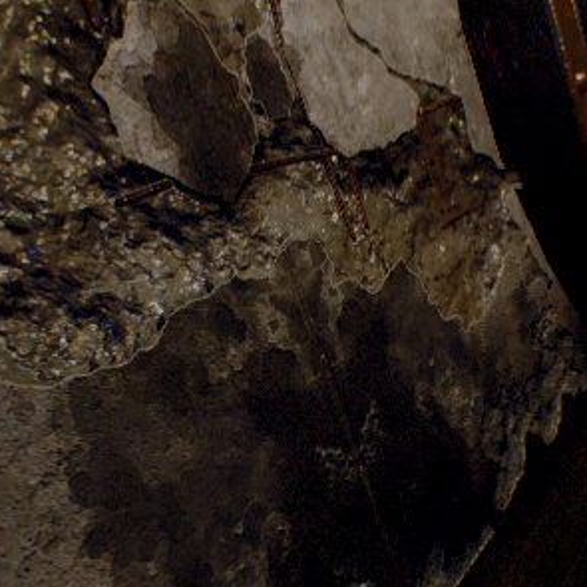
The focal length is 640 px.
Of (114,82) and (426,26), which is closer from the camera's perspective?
(114,82)

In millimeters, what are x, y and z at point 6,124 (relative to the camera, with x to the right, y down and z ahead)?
(-383, -220, 921)

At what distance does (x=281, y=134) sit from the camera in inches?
50.9

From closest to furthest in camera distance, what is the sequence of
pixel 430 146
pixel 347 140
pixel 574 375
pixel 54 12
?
1. pixel 54 12
2. pixel 347 140
3. pixel 430 146
4. pixel 574 375

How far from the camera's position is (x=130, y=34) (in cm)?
108

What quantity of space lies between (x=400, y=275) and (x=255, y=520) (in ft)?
2.25

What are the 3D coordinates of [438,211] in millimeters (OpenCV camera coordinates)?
(383, -203, 1671)

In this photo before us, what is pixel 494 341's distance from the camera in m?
1.81

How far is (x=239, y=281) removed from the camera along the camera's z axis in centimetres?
117

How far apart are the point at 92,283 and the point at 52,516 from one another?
1.11 feet

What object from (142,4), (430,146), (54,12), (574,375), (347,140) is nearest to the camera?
(54,12)

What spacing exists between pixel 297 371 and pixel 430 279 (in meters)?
0.53

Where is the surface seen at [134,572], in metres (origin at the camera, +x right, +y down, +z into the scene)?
(-0.24, 0.43, 0.95)

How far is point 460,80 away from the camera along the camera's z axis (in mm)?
1819

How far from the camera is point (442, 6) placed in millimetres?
1784

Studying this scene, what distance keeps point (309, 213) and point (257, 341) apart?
303 mm

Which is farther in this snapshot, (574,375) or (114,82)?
(574,375)

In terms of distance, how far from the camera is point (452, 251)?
1698mm

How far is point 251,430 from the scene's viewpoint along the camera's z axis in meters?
1.14

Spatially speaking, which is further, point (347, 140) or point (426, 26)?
point (426, 26)

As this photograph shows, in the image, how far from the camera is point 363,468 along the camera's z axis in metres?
1.34

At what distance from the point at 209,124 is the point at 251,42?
0.21 meters

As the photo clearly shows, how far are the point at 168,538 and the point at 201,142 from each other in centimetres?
67
